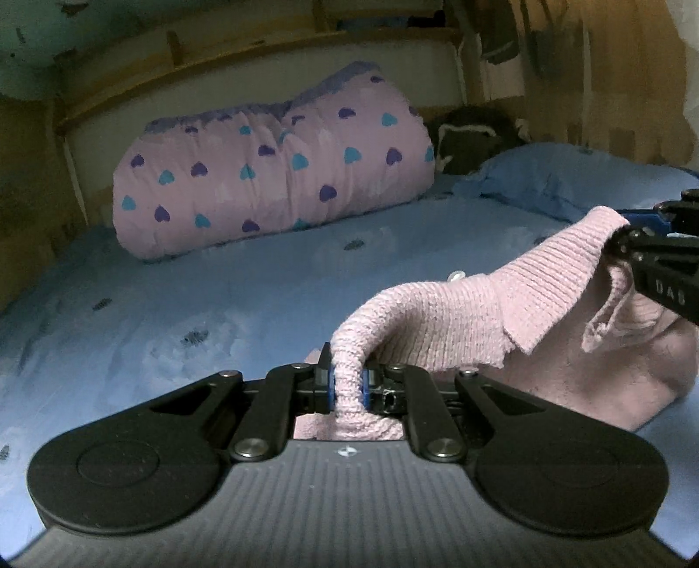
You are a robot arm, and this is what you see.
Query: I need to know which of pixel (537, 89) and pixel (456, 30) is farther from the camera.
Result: pixel (456, 30)
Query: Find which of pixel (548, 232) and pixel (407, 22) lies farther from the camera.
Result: pixel (407, 22)
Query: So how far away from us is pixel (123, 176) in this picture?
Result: 69.1 cm
